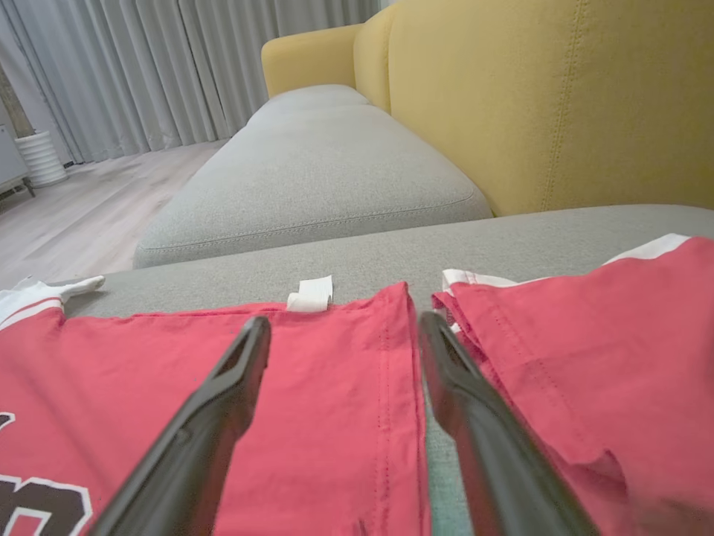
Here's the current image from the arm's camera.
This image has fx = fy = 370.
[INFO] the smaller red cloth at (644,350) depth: 148mm
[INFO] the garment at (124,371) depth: 202mm
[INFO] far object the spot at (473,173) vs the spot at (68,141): the spot at (68,141)
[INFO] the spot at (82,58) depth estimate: 3019mm
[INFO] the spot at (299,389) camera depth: 182mm
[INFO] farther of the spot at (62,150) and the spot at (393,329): the spot at (62,150)
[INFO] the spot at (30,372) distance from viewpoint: 206mm
